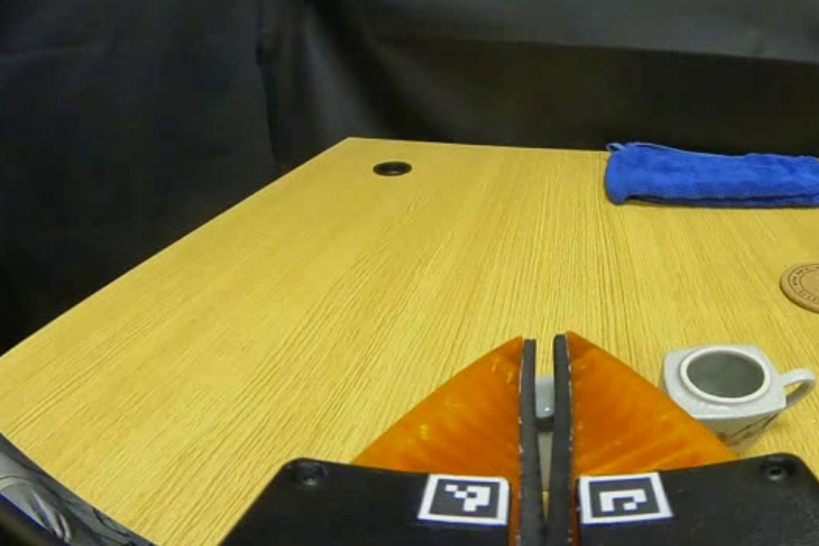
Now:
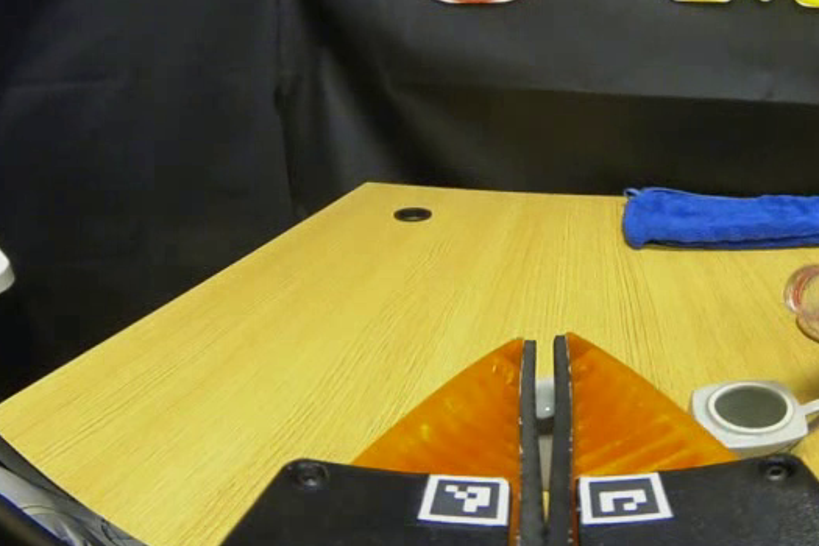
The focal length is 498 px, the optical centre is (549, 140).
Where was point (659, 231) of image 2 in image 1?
[641, 187]
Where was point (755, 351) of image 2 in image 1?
[735, 314]
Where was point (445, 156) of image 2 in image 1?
[426, 108]
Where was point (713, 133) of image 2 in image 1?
[699, 90]
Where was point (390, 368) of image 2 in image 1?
[359, 325]
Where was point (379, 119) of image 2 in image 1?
[361, 72]
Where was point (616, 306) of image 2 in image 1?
[595, 265]
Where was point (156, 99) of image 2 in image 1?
[137, 61]
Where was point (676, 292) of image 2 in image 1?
[656, 249]
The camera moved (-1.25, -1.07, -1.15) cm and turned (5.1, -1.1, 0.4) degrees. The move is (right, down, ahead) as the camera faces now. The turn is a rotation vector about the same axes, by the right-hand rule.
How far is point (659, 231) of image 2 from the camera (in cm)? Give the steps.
Match in image 1: (641, 187)
Lens distortion: too large to triangulate
Depth by eye ≈ 57.5 cm
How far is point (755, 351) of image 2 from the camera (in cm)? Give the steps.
Match in image 1: (735, 314)
Lens distortion: too large to triangulate
Depth by eye ≈ 33.7 cm
